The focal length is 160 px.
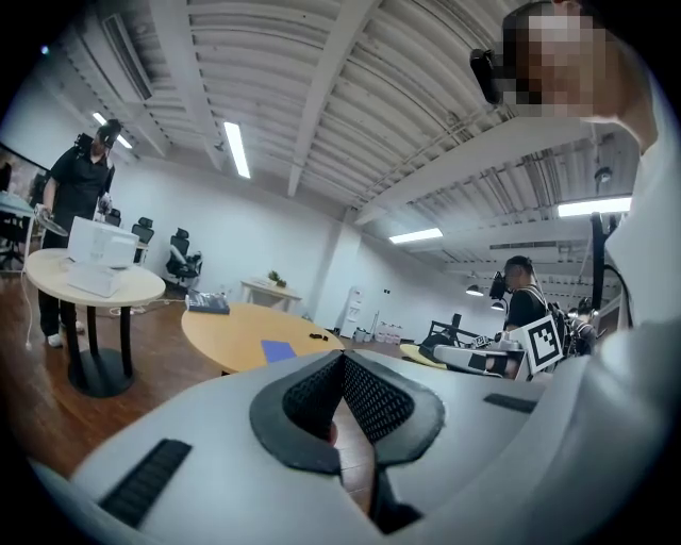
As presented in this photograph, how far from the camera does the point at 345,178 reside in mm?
2694

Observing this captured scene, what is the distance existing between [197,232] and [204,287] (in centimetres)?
119.4

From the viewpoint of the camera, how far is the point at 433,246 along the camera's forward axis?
3.98 m

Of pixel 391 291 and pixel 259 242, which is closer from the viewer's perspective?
pixel 259 242

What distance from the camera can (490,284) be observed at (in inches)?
186.74

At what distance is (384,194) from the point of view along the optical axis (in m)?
2.63

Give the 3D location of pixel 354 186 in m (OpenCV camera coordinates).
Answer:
(0.238, -1.651, 2.877)

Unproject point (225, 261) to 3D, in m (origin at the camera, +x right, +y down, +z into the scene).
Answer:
(-2.473, -0.233, 2.947)

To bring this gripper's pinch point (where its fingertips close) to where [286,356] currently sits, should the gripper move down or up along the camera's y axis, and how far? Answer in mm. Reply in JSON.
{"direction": "down", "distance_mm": 339}

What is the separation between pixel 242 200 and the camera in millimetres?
2990

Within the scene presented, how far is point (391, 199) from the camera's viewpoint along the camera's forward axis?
95.83 inches

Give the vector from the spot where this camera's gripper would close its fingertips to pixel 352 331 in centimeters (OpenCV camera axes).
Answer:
(23.6, 136.4, 359.2)

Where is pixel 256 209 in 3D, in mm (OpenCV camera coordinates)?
(-1859, -1377, 3126)

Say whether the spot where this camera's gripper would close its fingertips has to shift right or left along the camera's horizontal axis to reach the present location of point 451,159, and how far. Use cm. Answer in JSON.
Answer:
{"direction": "right", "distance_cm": 126.1}

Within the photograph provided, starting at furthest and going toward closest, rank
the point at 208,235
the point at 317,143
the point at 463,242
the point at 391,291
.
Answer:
the point at 391,291 → the point at 463,242 → the point at 208,235 → the point at 317,143

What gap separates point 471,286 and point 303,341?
4.80 m

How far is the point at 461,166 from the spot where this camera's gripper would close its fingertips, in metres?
2.16

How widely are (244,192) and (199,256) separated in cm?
165.1

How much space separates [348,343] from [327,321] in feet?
2.24

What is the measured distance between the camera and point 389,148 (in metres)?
1.77

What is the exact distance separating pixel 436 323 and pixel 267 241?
166.25 inches

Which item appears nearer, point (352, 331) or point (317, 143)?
point (317, 143)

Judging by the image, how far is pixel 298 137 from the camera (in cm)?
163.4

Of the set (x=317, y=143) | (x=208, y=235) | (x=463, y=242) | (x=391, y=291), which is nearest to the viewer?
(x=317, y=143)

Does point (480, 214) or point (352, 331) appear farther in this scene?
point (352, 331)

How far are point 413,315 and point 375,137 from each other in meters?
4.87

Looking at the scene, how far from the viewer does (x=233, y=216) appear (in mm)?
2955
